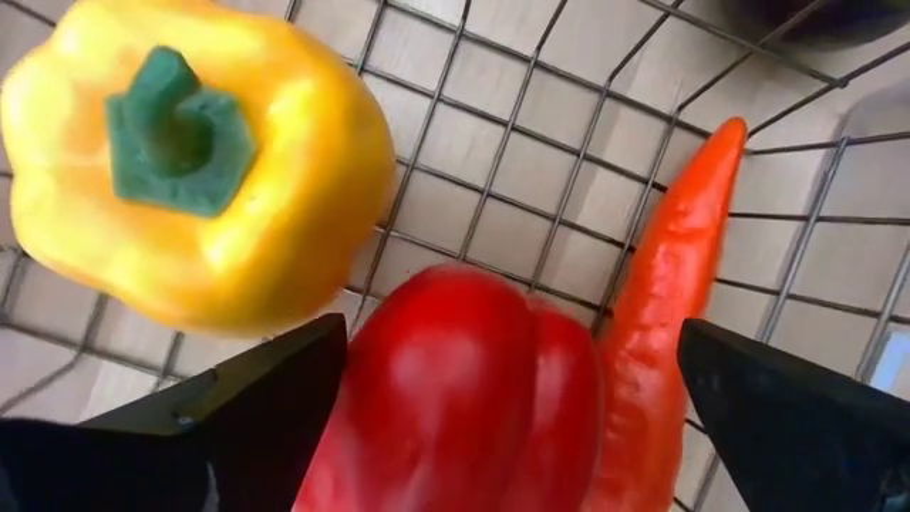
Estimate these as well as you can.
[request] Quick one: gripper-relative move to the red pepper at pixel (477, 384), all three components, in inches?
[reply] 0.2 in left, 0.2 in down and 0.3 in back
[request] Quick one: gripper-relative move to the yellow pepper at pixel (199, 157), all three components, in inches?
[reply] 2.4 in left, 1.7 in up and 0.3 in back
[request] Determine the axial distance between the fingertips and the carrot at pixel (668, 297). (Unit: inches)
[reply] 1.6 in
